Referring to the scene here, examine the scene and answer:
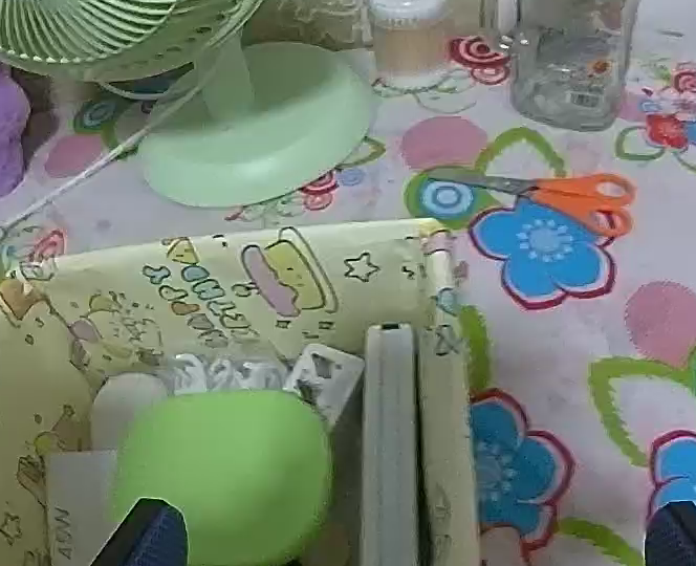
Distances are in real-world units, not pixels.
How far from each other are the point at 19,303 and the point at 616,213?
326 mm

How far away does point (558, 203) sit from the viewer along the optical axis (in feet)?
1.213

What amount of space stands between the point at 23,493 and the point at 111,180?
0.267 metres

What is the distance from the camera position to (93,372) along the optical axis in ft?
1.028

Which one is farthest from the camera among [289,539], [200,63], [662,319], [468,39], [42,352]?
[468,39]

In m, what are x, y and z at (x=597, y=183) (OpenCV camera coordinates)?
(0.154, -0.064, 0.377)

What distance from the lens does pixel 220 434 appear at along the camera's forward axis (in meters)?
0.242

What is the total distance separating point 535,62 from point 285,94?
170 mm

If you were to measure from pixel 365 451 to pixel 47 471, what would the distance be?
0.144 metres

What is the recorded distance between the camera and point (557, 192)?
376 mm

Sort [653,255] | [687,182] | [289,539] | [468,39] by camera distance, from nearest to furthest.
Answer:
[289,539] < [653,255] < [687,182] < [468,39]

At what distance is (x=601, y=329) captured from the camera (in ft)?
1.023

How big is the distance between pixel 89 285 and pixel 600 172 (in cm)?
30.3

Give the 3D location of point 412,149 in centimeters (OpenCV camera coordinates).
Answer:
(4.1, -8.8, 41.8)

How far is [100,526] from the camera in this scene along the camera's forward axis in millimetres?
242

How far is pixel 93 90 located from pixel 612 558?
0.533 m

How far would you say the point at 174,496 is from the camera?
0.230m

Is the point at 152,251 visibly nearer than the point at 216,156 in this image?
Yes

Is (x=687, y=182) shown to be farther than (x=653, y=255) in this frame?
Yes

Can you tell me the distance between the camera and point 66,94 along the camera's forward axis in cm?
53.0

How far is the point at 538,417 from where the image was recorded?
0.289m

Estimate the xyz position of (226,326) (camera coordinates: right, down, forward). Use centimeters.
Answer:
(-5.5, 1.9, 28.7)

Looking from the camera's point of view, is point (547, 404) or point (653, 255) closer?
point (547, 404)
